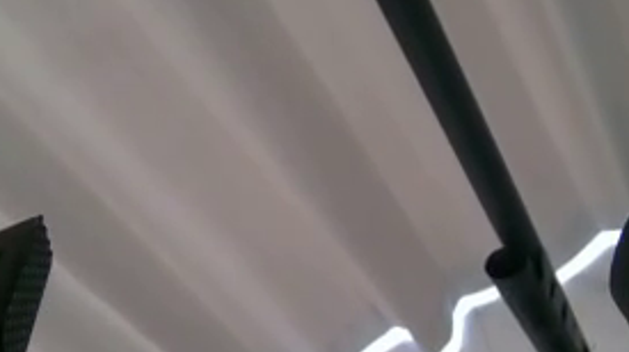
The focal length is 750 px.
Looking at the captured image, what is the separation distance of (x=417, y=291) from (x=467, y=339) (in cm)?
13.1

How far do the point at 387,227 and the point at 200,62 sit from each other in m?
0.42

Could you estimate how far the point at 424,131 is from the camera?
1150 millimetres

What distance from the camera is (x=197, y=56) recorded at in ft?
3.38

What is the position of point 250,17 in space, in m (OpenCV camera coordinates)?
(-0.087, -0.210, 1.022)

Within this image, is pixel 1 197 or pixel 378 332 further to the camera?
pixel 378 332

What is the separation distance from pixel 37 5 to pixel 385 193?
587mm

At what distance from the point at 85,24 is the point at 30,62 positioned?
9.7 cm

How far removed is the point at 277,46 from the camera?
105.2 cm

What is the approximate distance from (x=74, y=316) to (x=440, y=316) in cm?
64.9

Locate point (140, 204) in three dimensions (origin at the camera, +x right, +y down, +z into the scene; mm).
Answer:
(-275, 47, 1164)

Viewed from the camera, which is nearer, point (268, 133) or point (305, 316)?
point (268, 133)

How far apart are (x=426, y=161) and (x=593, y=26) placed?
299 millimetres

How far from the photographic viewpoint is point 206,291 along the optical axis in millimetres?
1280

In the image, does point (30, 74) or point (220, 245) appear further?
point (220, 245)

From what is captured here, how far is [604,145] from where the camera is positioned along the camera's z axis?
116.8cm

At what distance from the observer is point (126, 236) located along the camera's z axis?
3.911 ft

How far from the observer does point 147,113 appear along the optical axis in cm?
107.5

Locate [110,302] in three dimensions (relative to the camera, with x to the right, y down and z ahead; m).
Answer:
(-0.347, 0.216, 1.232)

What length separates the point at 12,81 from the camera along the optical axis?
1020 millimetres

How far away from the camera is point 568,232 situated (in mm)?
1292
